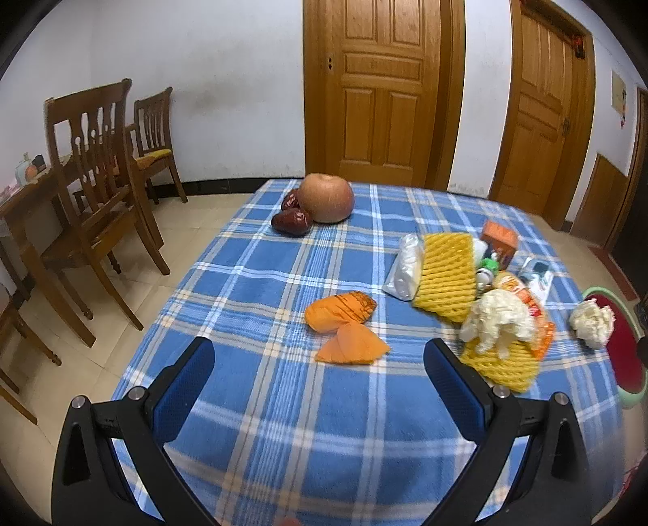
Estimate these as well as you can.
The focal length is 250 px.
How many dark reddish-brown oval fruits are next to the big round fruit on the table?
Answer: There are three dark reddish-brown oval fruits.
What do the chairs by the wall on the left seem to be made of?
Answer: Brown wood
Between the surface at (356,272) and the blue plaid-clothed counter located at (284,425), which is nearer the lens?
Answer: Comparing how far the blue plaid-clothed counter located at (284,425) and the surface at (356,272) are from the camera, the nearer is the blue plaid-clothed counter located at (284,425).
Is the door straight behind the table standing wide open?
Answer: No, it's closed.
